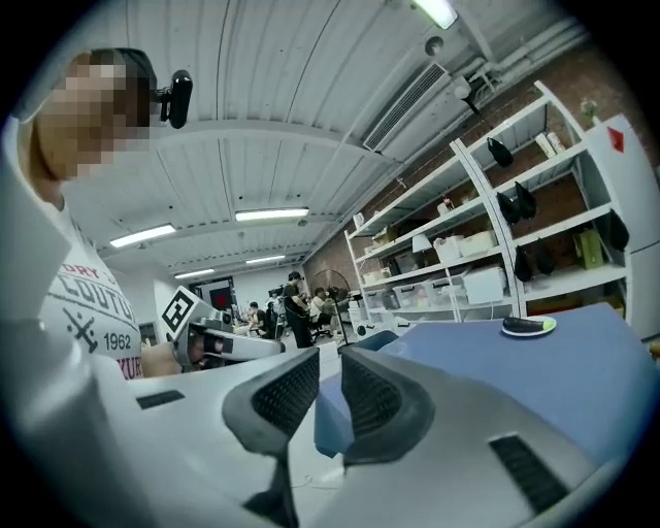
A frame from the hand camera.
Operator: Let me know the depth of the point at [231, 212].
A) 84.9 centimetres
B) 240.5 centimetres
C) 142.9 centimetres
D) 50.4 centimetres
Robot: B
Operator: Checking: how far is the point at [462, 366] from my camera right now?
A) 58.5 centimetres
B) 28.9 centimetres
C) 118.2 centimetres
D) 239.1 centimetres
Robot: B
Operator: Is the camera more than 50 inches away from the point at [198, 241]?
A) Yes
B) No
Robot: A
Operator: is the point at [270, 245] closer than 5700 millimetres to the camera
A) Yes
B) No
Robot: A
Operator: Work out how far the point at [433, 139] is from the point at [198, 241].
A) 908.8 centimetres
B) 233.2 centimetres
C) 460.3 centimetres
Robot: C
